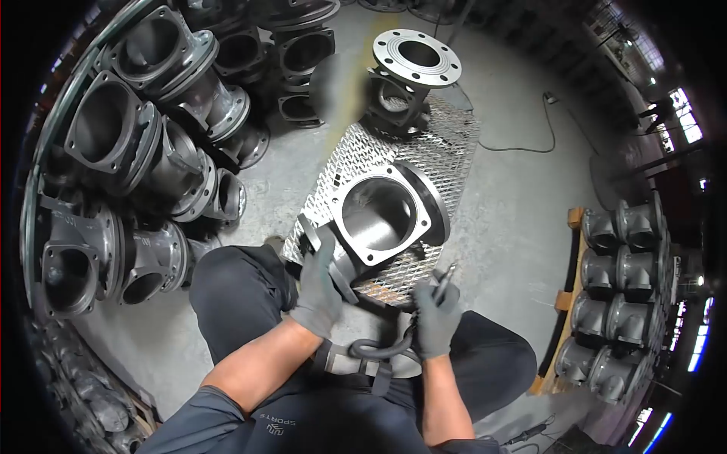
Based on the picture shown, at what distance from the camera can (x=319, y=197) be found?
0.599 metres

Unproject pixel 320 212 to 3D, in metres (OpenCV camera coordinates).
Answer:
(-0.117, -0.054, 0.591)

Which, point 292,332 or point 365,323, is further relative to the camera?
point 365,323

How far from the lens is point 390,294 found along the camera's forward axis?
23.58 inches

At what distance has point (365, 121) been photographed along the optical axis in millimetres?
639

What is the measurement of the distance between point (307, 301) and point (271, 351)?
0.314 feet

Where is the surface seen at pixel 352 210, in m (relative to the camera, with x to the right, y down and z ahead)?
(-0.029, -0.051, 0.507)

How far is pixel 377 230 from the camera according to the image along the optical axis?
556mm

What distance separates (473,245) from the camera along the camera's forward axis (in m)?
0.858

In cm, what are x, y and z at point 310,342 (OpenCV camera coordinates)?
(-8.4, 16.3, 31.5)

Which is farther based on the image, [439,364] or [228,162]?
[228,162]

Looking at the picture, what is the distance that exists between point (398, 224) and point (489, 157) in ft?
2.123

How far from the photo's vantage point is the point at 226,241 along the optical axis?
2.448 feet

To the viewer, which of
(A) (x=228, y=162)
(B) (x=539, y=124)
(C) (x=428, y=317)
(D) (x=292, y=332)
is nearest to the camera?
(D) (x=292, y=332)

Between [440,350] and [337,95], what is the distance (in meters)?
0.967

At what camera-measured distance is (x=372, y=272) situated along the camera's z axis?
594 mm

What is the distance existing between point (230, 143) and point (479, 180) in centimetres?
96.4

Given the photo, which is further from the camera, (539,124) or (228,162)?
(539,124)

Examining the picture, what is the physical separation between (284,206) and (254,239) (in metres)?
0.164

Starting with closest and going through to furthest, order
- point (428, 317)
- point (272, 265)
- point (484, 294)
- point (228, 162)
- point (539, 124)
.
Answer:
point (428, 317) → point (272, 265) → point (228, 162) → point (484, 294) → point (539, 124)

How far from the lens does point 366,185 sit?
45.0 cm

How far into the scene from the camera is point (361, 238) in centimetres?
54.2

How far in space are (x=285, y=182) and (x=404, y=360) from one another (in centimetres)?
77.4
